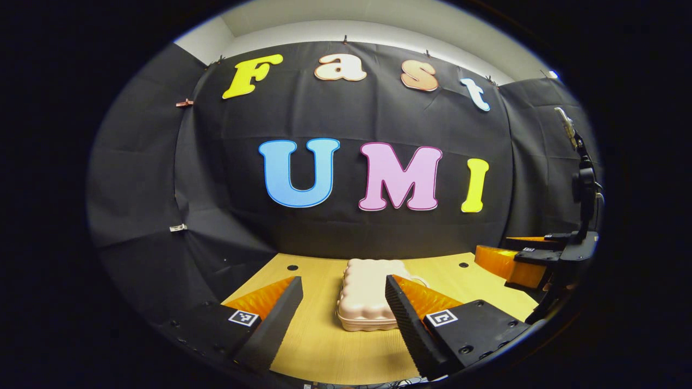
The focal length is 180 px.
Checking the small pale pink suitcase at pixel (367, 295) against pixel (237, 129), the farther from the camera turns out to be pixel (237, 129).
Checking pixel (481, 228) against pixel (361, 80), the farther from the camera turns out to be pixel (481, 228).
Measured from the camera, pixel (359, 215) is 71.4 centimetres away.
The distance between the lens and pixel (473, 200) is 67.1 centimetres.
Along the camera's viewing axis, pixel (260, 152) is 64.1 centimetres out.
